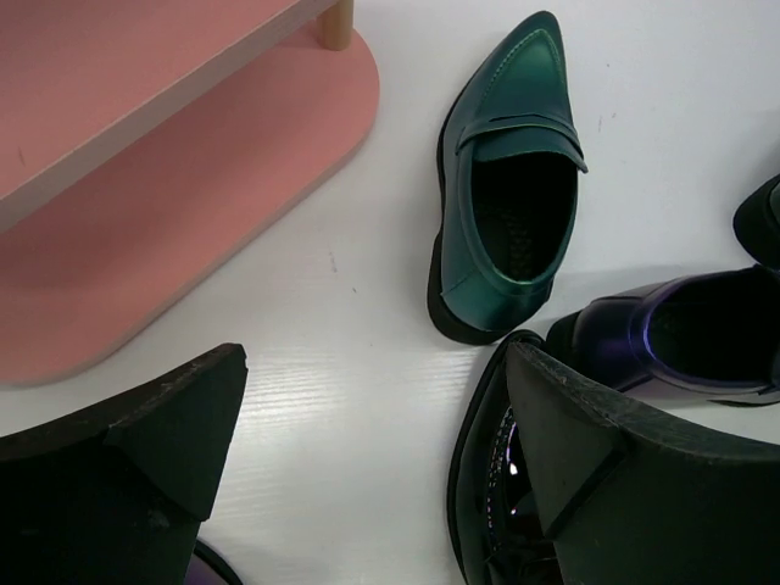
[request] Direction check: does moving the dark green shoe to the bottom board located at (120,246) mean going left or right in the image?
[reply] left
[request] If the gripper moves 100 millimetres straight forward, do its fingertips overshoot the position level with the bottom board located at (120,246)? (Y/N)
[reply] N
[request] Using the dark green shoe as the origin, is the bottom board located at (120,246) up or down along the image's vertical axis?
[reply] down
